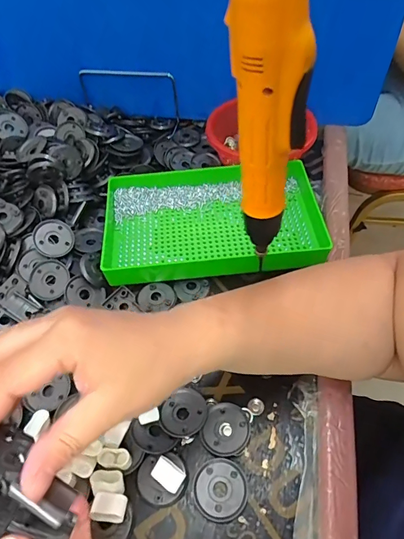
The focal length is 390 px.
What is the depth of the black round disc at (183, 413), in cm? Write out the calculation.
Edge pixels: (182, 387), (182, 438)
Actual span ≈ 4.5 cm
Span in the image = 438 - 387 = 51 px
Depth = focal length × actual span / span in the image = 390 × 4.5 / 51 = 34.4 cm
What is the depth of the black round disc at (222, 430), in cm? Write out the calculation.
Edge pixels: (225, 402), (225, 457)
Actual span ≈ 4.7 cm
Span in the image = 457 - 402 = 55 px
Depth = focal length × actual span / span in the image = 390 × 4.7 / 55 = 33.3 cm
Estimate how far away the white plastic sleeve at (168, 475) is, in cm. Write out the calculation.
Edge pixels: (155, 464), (181, 485)
Actual span ≈ 2.7 cm
Span in the image = √((181 - 155)² + (485 - 464)²) = 33 px
Depth = focal length × actual span / span in the image = 390 × 2.7 / 33 = 31.9 cm
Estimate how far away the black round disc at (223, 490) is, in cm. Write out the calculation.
Edge pixels: (220, 458), (220, 523)
Actual span ≈ 5.2 cm
Span in the image = 523 - 458 = 65 px
Depth = focal length × actual span / span in the image = 390 × 5.2 / 65 = 31.2 cm
